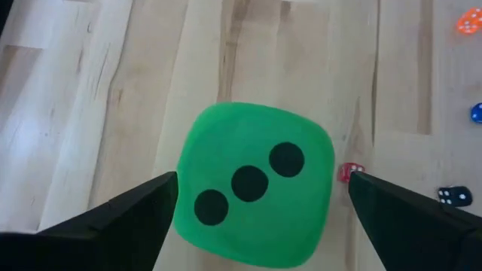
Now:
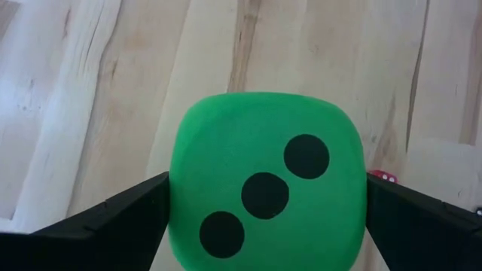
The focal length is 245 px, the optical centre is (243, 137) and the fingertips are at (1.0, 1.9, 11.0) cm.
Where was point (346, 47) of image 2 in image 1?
[313, 62]
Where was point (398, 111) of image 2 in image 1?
[362, 111]
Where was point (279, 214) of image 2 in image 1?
[259, 199]
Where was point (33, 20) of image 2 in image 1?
[52, 61]
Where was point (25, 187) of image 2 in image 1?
[48, 199]
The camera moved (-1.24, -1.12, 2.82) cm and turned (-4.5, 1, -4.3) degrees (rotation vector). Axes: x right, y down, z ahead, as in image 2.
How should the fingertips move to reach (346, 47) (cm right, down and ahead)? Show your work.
Same point in image 1: (313, 62)
Lens distortion: small
Without the rotation = (313, 62) rotated by (4.5, -1, 4.3) degrees = (316, 46)
Shift in x = 316 − 346 = -30 px
Pixels from centre = 316 − 243 = 73 px
Depth = (focal length × move right − pixels from centre × move ahead) ÷ shift = (245 × (-1.24) − 73 × 2.82) ÷ (-30) = (-303.8 − 205.86) ÷ (-30) = -509.66 ÷ (-30) = 17.0 cm
Right of the camera = (x − centre x) × depth ÷ focal length = (346 − 243) × 17.0 ÷ 245 = 7.1 cm
Down from the camera = (y − centre y) × depth ÷ focal length = (47 − 137) × 17.0 ÷ 245 = -6.2 cm
Offset = (right, down, depth) − fingertips = (7.1, -6.2, 17.0) − (1.0, 1.9, 11.0) = (6.1, -8.1, 6.0) cm
Between the fingers? no
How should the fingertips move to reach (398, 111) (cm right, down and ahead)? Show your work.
Same point in image 1: (362, 111)
Lens distortion: small
Without the rotation = (362, 111) rotated by (4.5, -1, 4.3) degrees = (360, 101)
Shift in x = 360 − 398 = -38 px
Pixels from centre = 360 − 243 = 117 px
Depth = (focal length × move right − pixels from centre × move ahead) ÷ shift = (245 × (-1.24) − 117 × 2.82) ÷ (-38) = (-303.8 − 329.94) ÷ (-38) = -633.74 ÷ (-38) = 16.7 cm
Right of the camera = (x − centre x) × depth ÷ focal length = (398 − 243) × 16.7 ÷ 245 = 10.6 cm
Down from the camera = (y − centre y) × depth ÷ focal length = (111 − 137) × 16.7 ÷ 245 = -1.8 cm
Offset = (right, down, depth) − fingertips = (10.6, -1.8, 16.7) − (1.0, 1.9, 11.0) = (9.6, -3.7, 5.7) cm
Between the fingers? no
